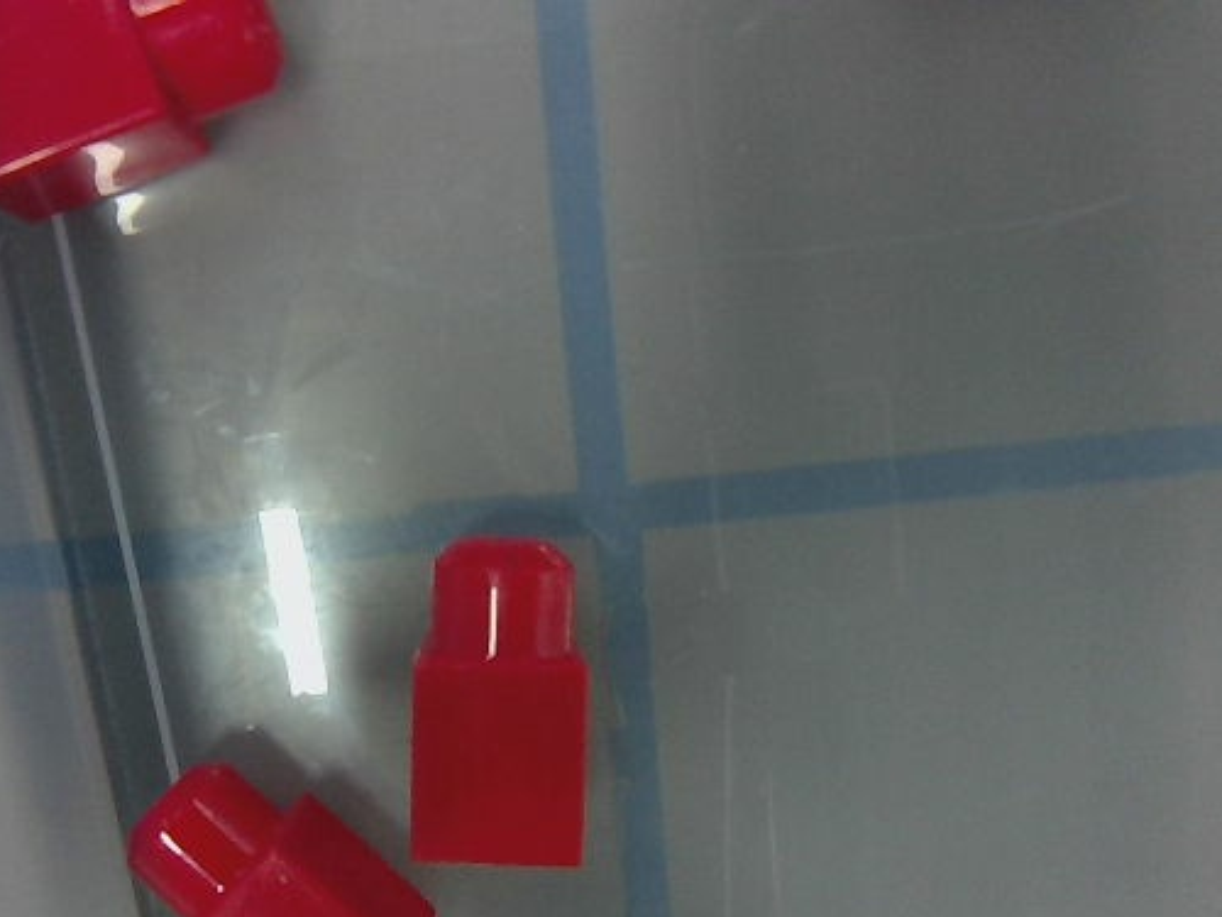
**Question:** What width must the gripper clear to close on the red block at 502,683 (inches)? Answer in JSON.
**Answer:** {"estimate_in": 1.2}

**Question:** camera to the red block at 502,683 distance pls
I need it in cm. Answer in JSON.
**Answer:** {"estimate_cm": 19.8}

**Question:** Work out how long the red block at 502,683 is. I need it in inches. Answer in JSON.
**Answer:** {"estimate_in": 2.3}

